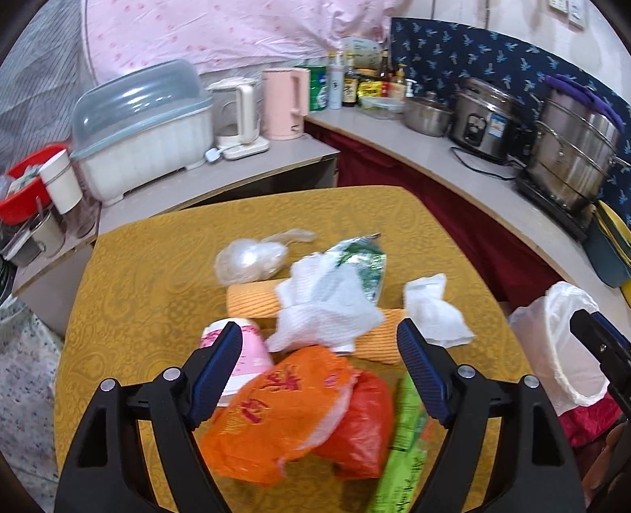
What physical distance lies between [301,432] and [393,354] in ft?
0.464

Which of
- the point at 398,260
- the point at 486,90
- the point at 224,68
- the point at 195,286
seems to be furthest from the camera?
the point at 224,68

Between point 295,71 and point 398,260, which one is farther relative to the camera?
point 295,71

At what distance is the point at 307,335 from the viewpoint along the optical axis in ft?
0.687

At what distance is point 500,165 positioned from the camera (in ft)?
2.089

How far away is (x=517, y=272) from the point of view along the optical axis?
492mm

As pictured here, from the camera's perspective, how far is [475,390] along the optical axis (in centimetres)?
5.9

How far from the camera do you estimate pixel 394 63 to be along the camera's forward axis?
83.5 centimetres

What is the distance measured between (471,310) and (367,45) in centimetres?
119.7

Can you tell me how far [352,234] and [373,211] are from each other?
80 millimetres

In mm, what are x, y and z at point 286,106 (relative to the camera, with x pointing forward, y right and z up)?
(658, -91, 460)

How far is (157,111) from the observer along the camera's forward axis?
1.406 ft

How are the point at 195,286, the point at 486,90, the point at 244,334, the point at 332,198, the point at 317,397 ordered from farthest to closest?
1. the point at 486,90
2. the point at 332,198
3. the point at 195,286
4. the point at 244,334
5. the point at 317,397

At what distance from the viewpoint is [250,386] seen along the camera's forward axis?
0.172 meters

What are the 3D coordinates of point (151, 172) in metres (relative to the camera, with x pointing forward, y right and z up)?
(0.504, -0.418, 0.214)

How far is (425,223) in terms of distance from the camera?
0.420m

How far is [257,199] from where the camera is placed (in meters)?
0.439

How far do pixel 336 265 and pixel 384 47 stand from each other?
1277 mm

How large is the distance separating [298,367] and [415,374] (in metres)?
0.122

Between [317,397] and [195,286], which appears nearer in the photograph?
[317,397]

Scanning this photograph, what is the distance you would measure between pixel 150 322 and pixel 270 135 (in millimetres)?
670

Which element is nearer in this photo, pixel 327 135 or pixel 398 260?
pixel 398 260

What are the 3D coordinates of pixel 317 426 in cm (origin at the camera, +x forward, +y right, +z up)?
(14.1, 0.1, -11.6)
